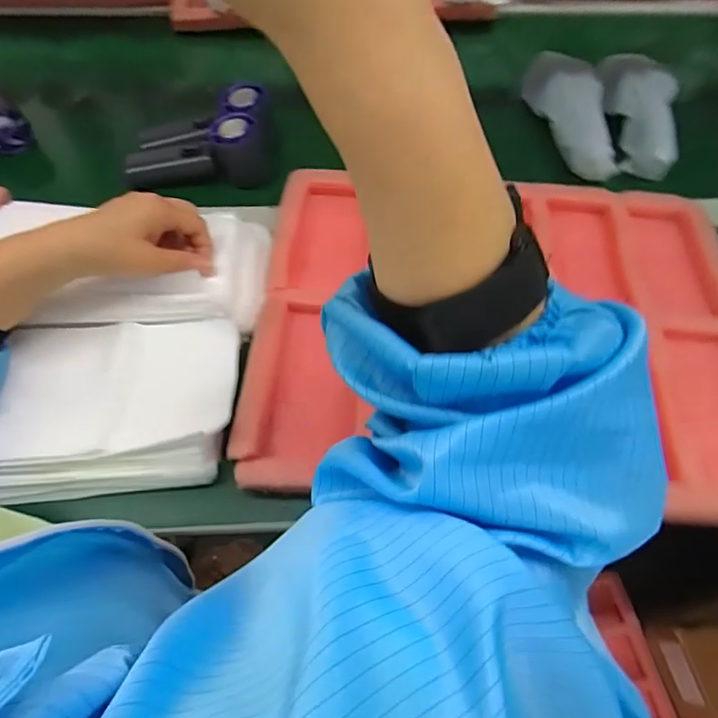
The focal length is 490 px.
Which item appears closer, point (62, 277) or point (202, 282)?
point (62, 277)

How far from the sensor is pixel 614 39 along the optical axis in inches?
32.78

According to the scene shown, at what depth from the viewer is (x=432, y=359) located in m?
0.168

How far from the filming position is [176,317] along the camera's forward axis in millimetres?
415

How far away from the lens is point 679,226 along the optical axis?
502 mm

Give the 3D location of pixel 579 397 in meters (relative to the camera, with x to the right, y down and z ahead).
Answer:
(0.078, 0.014, 0.172)

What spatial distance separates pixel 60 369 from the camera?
399 millimetres

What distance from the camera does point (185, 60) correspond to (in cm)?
72.0

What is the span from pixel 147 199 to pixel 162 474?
221mm

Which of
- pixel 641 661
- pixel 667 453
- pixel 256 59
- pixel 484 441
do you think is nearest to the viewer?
pixel 484 441

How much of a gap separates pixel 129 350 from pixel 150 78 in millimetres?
527

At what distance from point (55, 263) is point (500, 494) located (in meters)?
0.350

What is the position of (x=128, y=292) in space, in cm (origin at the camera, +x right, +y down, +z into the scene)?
(-19.8, -5.6, 41.7)

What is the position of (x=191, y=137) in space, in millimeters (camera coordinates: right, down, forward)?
(-185, -244, 545)

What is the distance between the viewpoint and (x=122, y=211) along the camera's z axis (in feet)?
1.240

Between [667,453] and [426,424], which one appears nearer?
[426,424]

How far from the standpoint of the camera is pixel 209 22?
2.305 ft

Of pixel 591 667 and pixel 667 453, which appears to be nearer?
pixel 591 667

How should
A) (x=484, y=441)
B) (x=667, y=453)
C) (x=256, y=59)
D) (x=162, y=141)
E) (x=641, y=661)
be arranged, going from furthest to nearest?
(x=641, y=661) → (x=256, y=59) → (x=162, y=141) → (x=667, y=453) → (x=484, y=441)

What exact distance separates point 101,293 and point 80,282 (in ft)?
0.063

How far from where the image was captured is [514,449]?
174 mm

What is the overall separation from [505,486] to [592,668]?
0.266 feet

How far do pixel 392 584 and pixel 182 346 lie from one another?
0.297m
